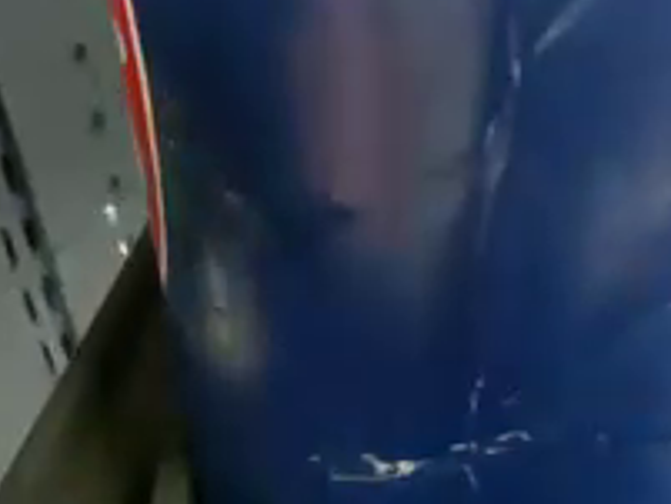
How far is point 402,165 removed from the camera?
0.062m

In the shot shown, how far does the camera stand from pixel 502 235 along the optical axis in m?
0.063

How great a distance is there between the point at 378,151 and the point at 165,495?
0.107 feet

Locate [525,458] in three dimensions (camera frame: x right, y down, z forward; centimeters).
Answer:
(1.2, 1.3, 7.1)

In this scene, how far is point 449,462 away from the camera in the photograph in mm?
71

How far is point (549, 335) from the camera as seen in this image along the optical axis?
2.61 inches

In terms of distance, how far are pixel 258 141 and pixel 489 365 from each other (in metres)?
0.020

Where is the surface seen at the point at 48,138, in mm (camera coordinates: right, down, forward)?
(-95, -38, 365)

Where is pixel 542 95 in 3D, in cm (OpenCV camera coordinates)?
(1.1, -0.9, 5.9)

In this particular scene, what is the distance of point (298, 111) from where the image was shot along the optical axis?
62 mm

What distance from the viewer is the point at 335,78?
61mm

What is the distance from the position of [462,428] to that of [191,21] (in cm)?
3.0

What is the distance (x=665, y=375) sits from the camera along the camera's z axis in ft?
0.223

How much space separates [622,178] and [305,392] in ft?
0.080

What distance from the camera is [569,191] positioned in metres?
0.062

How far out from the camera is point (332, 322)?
68 millimetres
